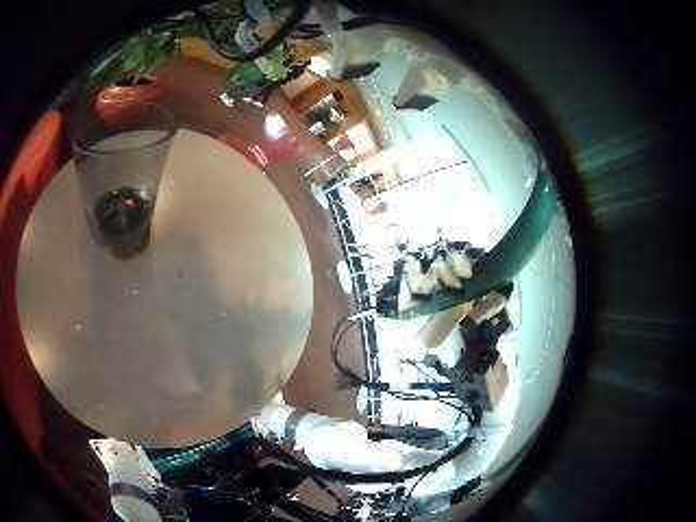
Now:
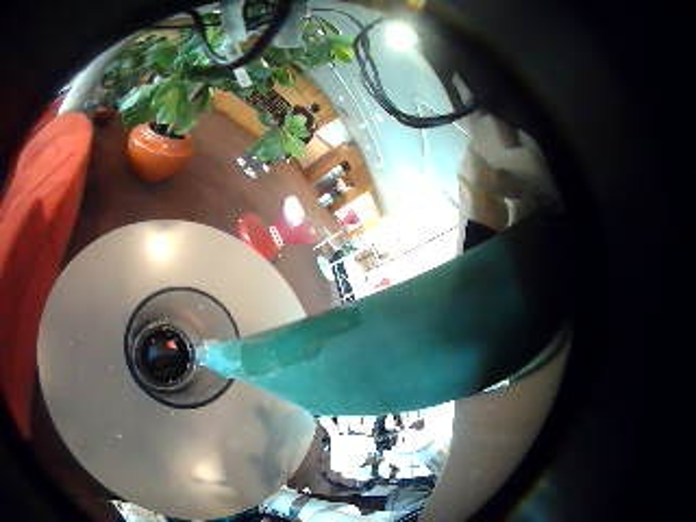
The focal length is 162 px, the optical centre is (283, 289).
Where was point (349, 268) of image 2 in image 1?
[344, 194]
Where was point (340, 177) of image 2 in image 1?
[332, 106]
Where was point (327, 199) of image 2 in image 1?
[318, 127]
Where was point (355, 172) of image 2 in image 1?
[349, 102]
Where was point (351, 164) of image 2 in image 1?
[343, 93]
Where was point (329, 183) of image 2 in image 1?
[320, 113]
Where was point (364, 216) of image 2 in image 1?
[360, 144]
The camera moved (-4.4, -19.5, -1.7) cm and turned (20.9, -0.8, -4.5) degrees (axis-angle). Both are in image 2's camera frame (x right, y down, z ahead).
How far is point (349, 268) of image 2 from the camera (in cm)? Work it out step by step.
Same point in image 1: (344, 194)
Lens distortion: too large to triangulate
Depth by eye ≈ 354.8 cm
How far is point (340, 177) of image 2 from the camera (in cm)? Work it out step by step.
Same point in image 1: (332, 106)
Lens distortion: too large to triangulate
Depth by eye ≈ 549.5 cm
